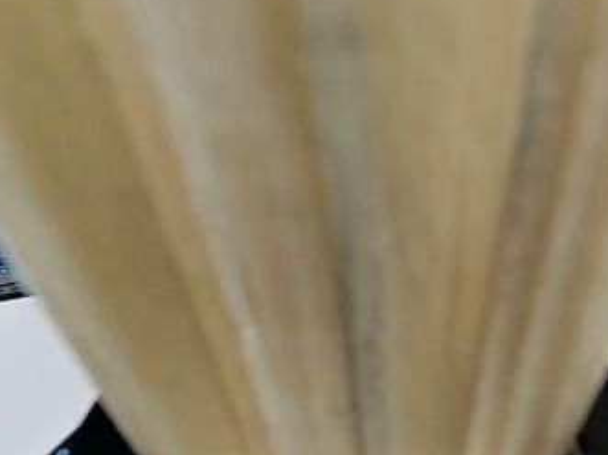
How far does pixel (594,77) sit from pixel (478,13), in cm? 1.1
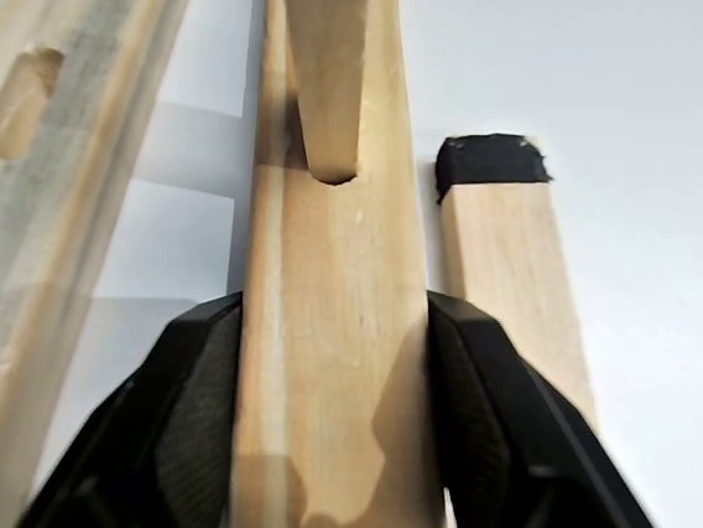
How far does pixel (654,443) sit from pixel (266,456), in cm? 9.4
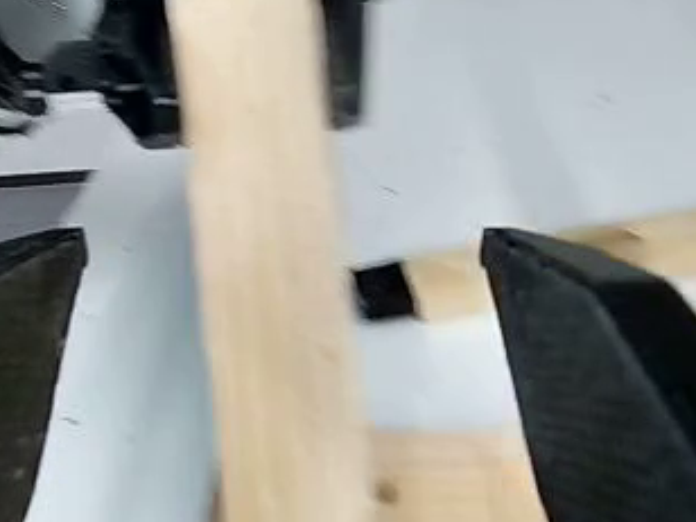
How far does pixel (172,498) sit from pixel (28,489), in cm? 21.4
